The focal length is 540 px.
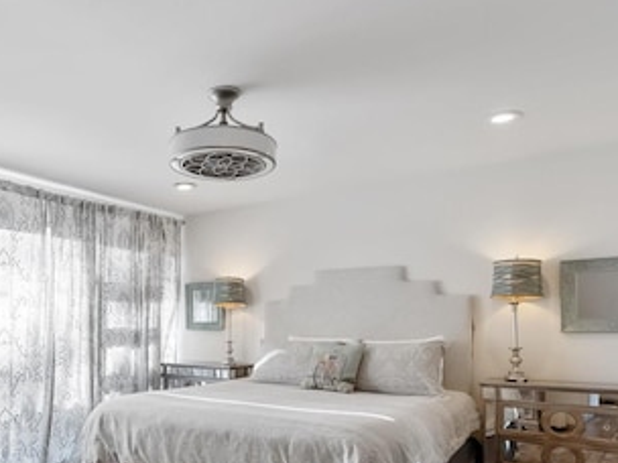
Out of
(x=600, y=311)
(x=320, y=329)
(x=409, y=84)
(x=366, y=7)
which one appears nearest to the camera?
(x=366, y=7)

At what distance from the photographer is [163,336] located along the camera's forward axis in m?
5.19

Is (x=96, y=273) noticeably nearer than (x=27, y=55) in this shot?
No

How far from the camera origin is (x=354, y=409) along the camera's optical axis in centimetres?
305

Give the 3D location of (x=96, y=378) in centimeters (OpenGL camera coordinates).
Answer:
(-182, -126, -426)

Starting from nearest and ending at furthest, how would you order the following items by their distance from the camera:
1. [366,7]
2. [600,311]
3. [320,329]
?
[366,7], [600,311], [320,329]

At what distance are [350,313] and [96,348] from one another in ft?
7.11

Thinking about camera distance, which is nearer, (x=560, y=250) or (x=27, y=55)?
(x=27, y=55)

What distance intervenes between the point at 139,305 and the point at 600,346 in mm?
3643

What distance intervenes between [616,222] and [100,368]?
3935 mm

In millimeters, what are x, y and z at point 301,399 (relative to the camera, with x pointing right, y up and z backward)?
(-62, -1086, -3395)

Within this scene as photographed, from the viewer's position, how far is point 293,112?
3.10 m

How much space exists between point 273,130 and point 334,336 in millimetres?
1941

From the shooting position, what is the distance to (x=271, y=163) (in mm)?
2800

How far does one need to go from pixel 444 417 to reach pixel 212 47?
7.85 feet

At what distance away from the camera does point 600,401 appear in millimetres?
3496

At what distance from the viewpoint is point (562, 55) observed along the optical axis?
2.70 meters

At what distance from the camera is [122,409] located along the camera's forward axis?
9.93ft

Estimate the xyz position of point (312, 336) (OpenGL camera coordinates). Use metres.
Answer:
(0.00, -0.92, -4.63)

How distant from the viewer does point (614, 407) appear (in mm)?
3407

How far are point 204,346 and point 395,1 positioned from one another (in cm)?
402

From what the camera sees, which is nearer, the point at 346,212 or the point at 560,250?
the point at 560,250

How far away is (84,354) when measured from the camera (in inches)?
166
